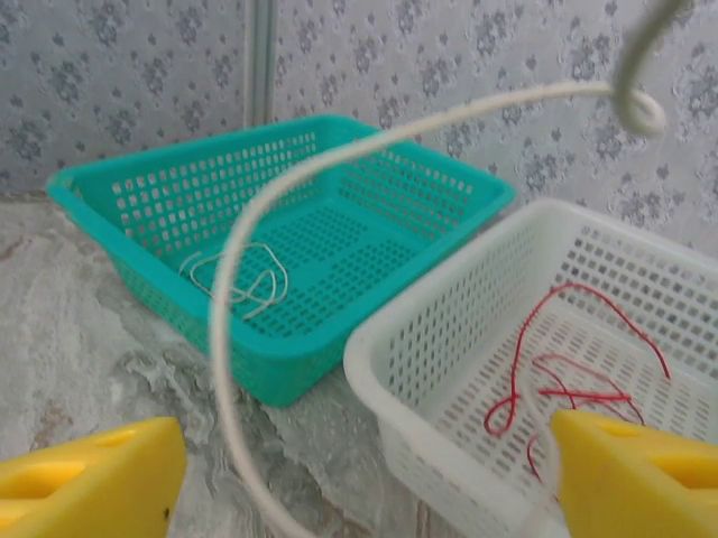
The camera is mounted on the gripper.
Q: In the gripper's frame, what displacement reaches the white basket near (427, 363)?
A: right 4.8 centimetres, down 12.2 centimetres and forward 18.4 centimetres
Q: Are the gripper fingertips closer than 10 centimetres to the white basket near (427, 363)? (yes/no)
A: no
